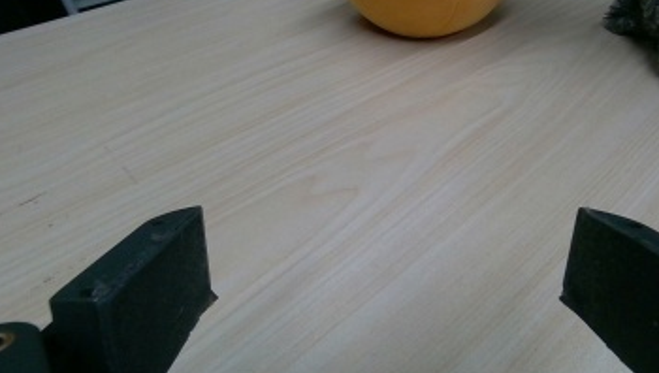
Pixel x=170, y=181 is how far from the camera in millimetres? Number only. 214
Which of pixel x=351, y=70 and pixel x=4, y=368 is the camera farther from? pixel x=351, y=70
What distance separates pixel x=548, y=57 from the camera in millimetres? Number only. 276
